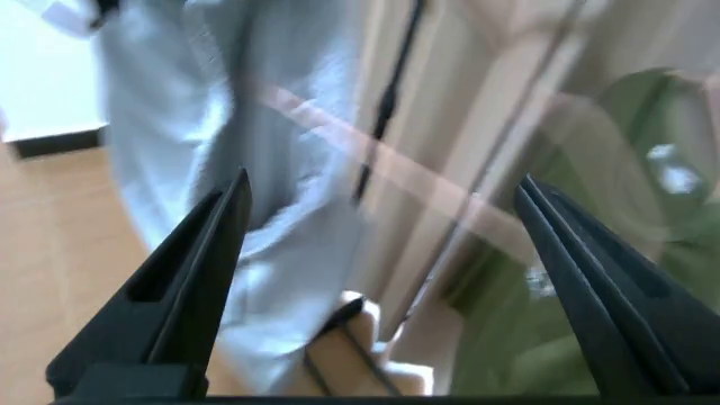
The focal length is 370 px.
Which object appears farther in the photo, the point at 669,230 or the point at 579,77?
the point at 579,77

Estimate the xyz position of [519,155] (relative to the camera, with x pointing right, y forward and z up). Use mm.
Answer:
(299, 676, 93)

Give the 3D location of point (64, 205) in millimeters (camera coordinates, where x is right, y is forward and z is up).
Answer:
(-1199, 1478, 4)

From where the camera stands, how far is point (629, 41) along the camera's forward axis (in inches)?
19.46

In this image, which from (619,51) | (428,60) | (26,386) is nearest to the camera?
(619,51)

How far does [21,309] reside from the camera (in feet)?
3.79

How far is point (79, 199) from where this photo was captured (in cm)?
151.4

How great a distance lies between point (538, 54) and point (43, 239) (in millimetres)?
1695

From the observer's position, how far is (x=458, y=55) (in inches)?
27.04

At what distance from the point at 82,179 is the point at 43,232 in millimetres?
307

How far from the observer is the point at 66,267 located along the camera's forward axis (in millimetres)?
1289

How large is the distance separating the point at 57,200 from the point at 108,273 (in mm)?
479

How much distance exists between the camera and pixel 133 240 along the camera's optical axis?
1.40 m

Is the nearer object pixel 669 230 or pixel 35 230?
pixel 669 230

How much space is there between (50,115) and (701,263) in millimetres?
2189

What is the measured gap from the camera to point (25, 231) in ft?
4.47

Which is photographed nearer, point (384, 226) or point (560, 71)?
point (560, 71)

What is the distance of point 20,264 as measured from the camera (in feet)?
4.15

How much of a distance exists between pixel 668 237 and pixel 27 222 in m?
1.88

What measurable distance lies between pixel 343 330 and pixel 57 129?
1626mm

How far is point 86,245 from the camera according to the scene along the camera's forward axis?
1.36 m

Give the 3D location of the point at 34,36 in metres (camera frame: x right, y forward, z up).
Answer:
(-1.285, 1.432, 0.675)

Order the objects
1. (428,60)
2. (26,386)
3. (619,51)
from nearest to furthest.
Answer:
(619,51)
(428,60)
(26,386)
